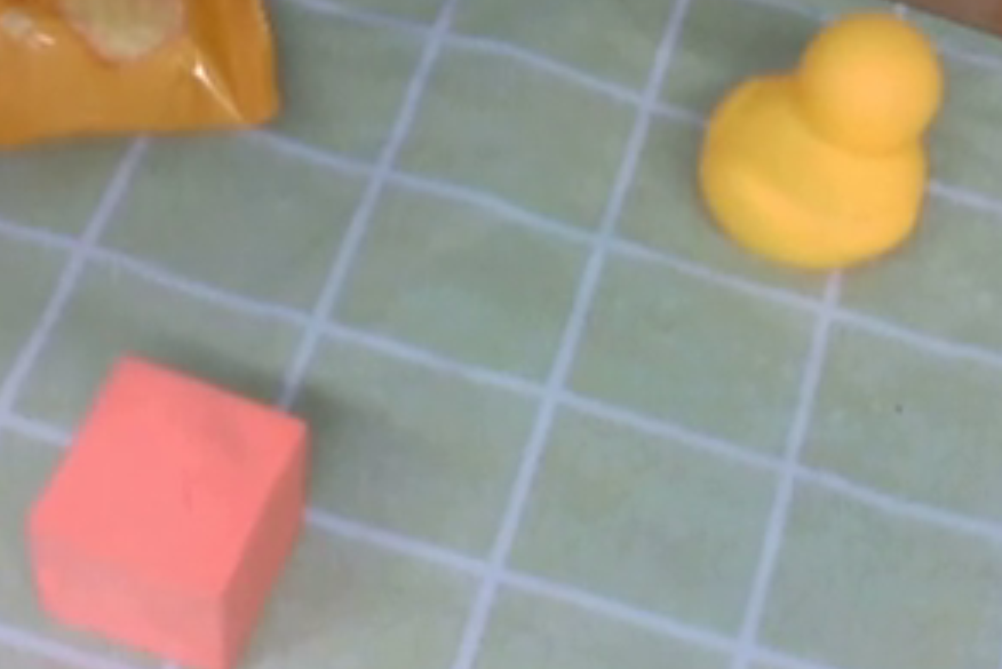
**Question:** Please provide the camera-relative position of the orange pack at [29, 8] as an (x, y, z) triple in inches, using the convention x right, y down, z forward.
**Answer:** (-4.1, -2.5, 16.0)

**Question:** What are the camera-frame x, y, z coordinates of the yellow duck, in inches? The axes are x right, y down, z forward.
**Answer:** (2.0, -1.3, 16.3)

